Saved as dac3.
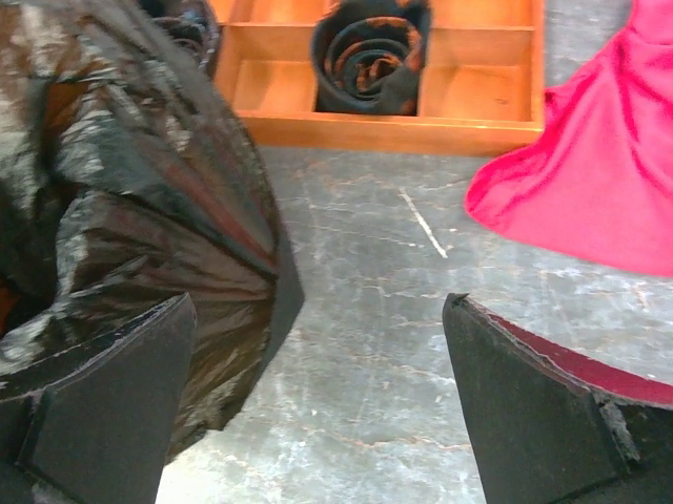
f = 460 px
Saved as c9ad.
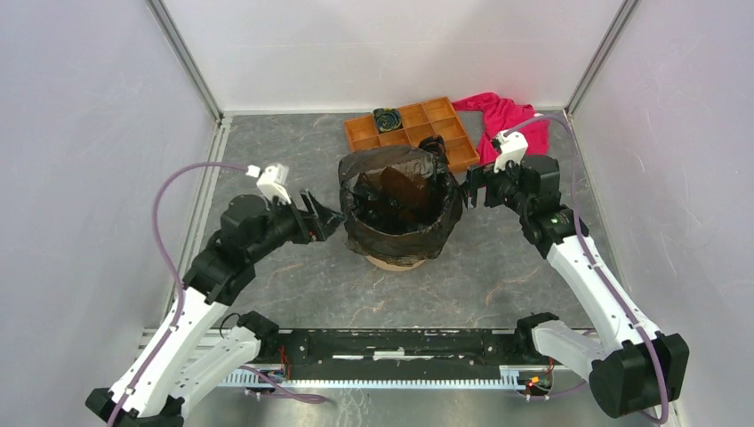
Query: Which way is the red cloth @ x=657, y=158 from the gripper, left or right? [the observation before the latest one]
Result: I'm going with right.
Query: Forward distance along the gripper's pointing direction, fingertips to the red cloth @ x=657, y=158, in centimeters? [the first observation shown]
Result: Estimated 19.1 cm.
